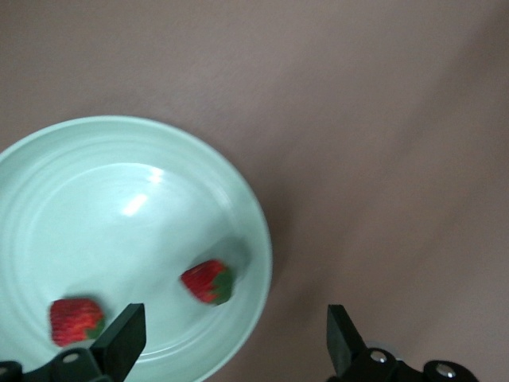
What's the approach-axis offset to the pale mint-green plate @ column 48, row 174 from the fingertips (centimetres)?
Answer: About 4.3 centimetres.
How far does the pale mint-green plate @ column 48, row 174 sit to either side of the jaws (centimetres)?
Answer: Left by 12.7 centimetres.
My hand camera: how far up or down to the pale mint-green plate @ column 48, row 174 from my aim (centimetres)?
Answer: Up by 7.2 centimetres.
